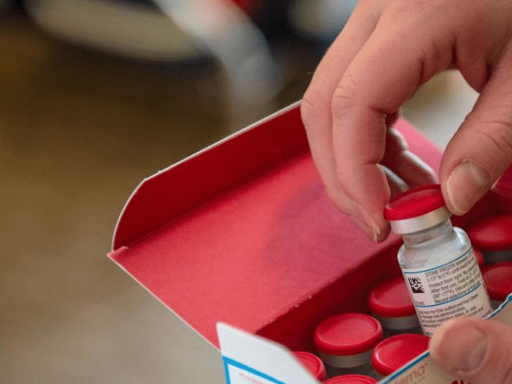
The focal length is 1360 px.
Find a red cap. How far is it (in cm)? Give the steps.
Position in the image: (348, 334)
Edges: (313, 339), (382, 330)
Size in pixels = sqrt((382 - 313)**2 + (339 - 330)**2) = 70 px
Real size ~ 2.3 cm
Depth = focal length * real size / size in pixels = 1360 * 2.3 / 70 = 44.7 cm
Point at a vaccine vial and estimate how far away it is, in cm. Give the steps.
Position in the image: (436, 260)
Edges: (409, 190), (457, 316)
Size in pixels = sqrt((457 - 409)**2 + (316 - 190)**2) = 135 px
Real size ~ 4.1 cm
Depth = focal length * real size / size in pixels = 1360 * 4.1 / 135 = 41.3 cm
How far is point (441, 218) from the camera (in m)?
0.415
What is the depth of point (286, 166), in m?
0.493
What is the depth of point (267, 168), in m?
0.493
